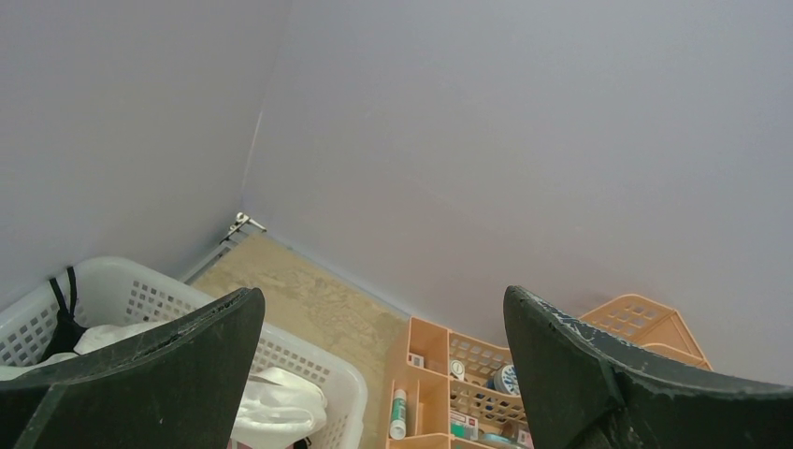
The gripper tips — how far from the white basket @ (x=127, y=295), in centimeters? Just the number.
44.0
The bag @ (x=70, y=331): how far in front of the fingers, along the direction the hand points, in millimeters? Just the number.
115
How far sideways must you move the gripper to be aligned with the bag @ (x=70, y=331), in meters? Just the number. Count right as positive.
-0.337
